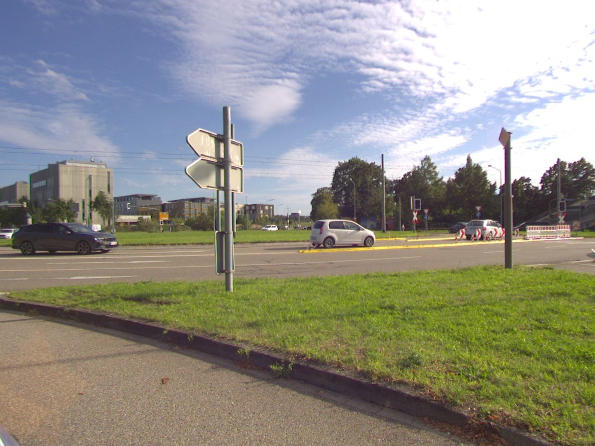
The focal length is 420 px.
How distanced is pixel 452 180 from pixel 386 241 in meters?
47.4

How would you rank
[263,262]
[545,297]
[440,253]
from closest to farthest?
[545,297], [263,262], [440,253]

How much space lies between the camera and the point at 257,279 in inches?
420

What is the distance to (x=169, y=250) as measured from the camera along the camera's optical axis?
21.8 metres

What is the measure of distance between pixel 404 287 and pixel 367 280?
4.76ft

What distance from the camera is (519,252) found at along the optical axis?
60.2ft

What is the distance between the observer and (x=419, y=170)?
73238mm

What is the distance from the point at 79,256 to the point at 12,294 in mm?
11855

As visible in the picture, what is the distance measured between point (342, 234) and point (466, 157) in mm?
54046

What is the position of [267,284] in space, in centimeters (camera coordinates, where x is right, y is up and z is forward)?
(-58, -121, 848)

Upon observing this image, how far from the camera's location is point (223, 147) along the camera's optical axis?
785cm

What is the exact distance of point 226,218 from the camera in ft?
25.7

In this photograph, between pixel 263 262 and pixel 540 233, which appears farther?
pixel 540 233

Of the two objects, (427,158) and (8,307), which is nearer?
(8,307)

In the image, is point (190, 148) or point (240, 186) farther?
point (240, 186)

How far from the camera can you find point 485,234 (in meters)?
25.4

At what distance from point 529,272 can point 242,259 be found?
1004 centimetres

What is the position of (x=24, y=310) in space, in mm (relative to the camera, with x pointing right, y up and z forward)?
(-4649, -1450, 7511)

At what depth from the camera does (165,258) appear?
17501mm

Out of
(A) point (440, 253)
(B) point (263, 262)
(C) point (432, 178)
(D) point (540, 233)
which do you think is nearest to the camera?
(B) point (263, 262)

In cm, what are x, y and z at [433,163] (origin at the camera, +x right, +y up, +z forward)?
(2441, 1037, 7371)

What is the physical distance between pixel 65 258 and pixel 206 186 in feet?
46.9

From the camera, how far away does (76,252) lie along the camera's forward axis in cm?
1975
